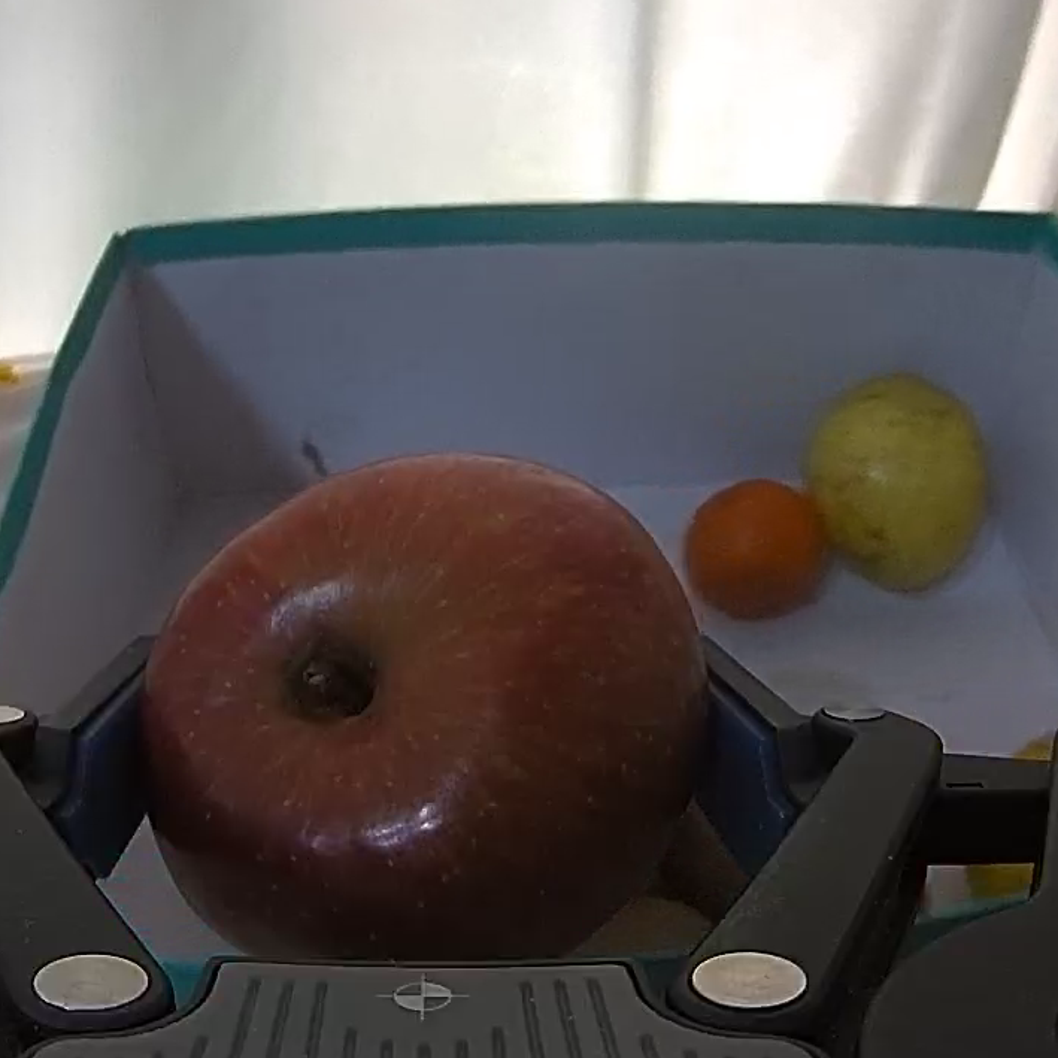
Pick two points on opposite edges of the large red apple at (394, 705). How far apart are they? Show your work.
Physical size ≈ 6.0 cm
Edge pixels: (142, 705), (706, 705)
Apparent size = 706 - 142 = 564 px
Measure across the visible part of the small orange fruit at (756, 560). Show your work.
Physical size ≈ 4.1 cm
Edge pixels: (756, 479), (756, 620)
Apparent size = 620 - 479 = 141 px
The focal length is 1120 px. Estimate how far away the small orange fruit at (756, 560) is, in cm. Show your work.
Depth = focal length · physical size / apparent size = 1120 · 4.1 / 141 = 32.6 cm
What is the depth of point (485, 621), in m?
0.107
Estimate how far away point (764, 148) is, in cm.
43.4
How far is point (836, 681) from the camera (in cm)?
30.5
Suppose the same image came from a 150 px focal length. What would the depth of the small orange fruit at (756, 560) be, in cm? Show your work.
Depth = focal length · physical size / apparent size = 150 · 4.1 / 141 = 4.4 cm
